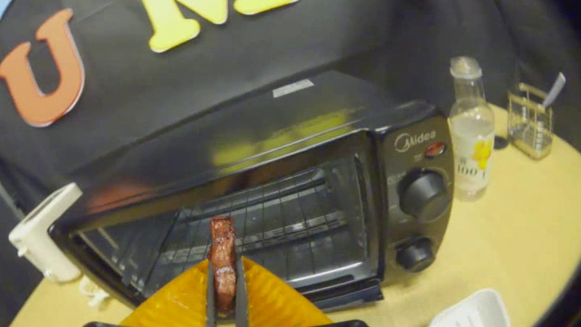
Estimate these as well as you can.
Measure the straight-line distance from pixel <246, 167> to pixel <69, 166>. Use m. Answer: Around 0.55 m.
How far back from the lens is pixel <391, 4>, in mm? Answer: Somewhere near 441 mm.
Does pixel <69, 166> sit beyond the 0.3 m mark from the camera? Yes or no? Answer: yes
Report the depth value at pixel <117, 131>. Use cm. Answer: 45 cm.
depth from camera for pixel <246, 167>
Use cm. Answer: Estimated at 15 cm.
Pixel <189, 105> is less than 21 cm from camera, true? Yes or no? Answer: no
